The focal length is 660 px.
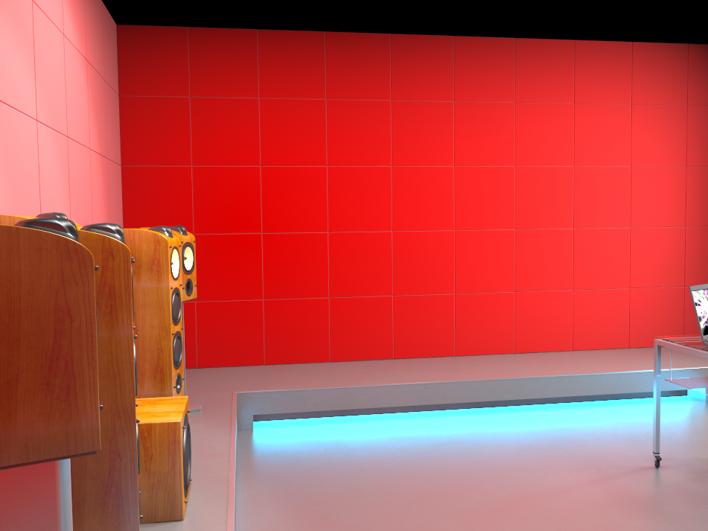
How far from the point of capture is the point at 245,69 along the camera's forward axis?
15.9 feet

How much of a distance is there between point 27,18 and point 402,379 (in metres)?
3.03

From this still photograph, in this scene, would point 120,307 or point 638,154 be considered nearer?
point 120,307

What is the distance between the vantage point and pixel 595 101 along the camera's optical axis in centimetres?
533

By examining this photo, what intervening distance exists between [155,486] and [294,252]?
282cm

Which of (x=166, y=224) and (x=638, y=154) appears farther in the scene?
(x=638, y=154)

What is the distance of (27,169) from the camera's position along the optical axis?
2627mm

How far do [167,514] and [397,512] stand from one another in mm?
1090

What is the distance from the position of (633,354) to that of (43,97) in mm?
4529

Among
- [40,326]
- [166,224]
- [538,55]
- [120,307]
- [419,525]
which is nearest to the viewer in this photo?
[40,326]

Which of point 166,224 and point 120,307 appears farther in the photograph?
point 166,224

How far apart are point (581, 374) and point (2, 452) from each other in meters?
4.12

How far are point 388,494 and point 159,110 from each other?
3.15 metres

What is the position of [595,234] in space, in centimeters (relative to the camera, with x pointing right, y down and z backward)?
(197, -25, -540)

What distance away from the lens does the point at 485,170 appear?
5.21 metres

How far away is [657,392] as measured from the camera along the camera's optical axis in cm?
347

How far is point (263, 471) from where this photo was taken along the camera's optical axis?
3496 millimetres

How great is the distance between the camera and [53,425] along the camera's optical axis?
112 centimetres

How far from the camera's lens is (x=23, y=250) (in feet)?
3.57

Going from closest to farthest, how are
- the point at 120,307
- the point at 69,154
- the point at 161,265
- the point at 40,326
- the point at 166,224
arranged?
the point at 40,326
the point at 120,307
the point at 161,265
the point at 69,154
the point at 166,224

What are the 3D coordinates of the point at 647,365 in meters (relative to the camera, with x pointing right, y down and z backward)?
(2.14, 0.73, -4.84)

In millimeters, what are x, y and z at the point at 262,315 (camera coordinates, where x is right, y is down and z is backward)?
(-690, 376, -4969)

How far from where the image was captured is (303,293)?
5016mm
